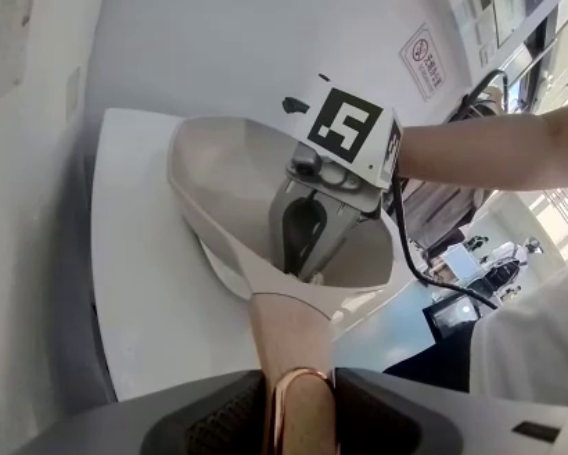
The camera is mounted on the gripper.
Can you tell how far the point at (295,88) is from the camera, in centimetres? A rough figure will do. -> Roughly 43 cm from the viewpoint.
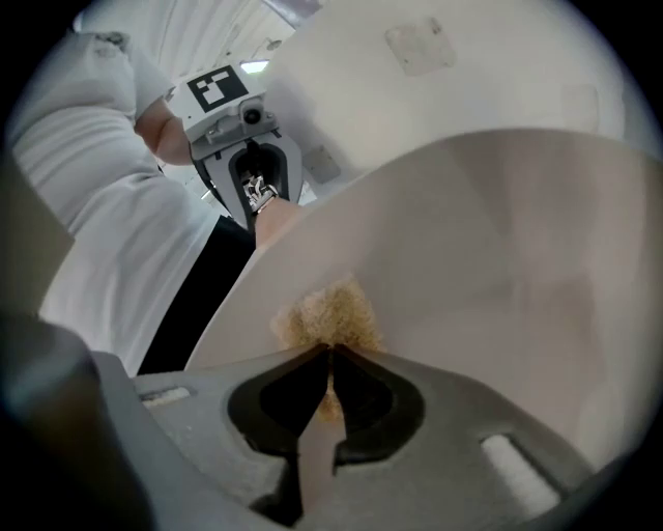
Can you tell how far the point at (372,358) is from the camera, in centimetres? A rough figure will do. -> Roughly 8 cm from the viewpoint.
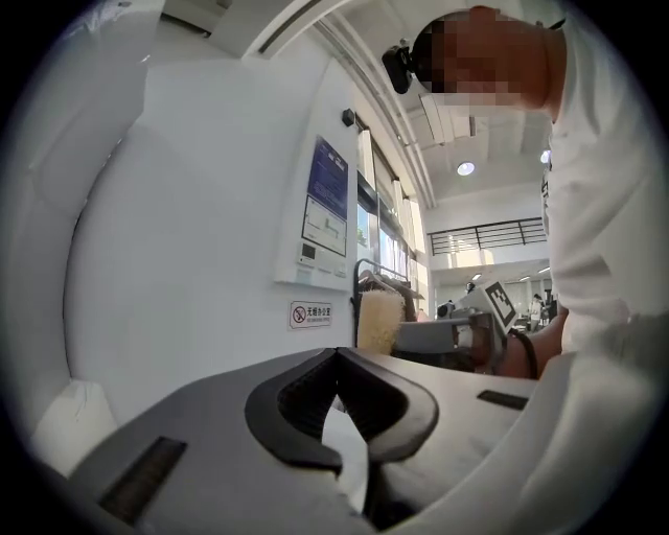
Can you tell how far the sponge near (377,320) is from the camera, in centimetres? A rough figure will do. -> Roughly 14 cm from the viewpoint.
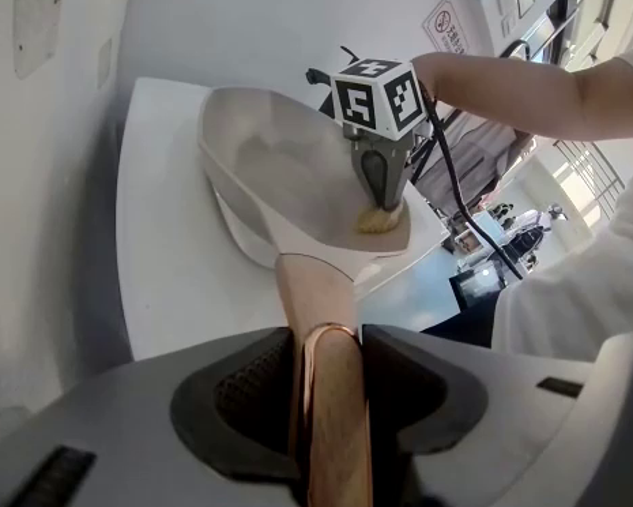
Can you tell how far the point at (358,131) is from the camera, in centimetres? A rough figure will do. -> Roughly 22 cm from the viewpoint.
